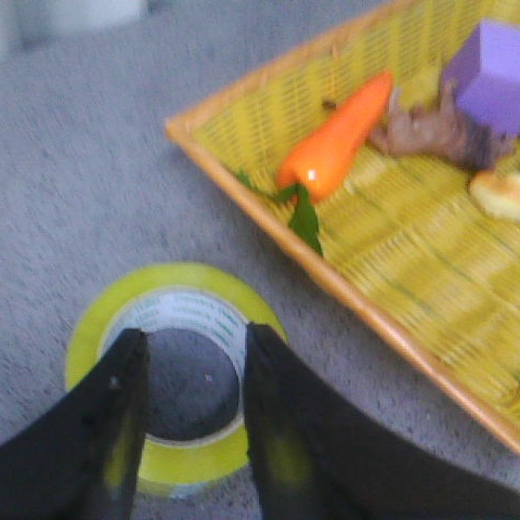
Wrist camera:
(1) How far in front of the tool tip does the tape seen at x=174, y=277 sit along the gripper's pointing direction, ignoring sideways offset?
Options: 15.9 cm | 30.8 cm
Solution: 15.9 cm
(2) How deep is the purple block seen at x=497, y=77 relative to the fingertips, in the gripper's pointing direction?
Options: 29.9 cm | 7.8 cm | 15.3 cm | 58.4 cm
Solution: 29.9 cm
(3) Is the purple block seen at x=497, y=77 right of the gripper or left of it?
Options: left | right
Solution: right
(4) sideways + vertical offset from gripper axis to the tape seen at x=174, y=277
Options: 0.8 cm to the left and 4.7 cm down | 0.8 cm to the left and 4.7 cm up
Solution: 0.8 cm to the left and 4.7 cm down
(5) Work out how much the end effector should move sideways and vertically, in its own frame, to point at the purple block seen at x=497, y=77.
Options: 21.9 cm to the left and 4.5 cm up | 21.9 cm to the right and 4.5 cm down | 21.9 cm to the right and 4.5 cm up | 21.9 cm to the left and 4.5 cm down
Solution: 21.9 cm to the right and 4.5 cm up
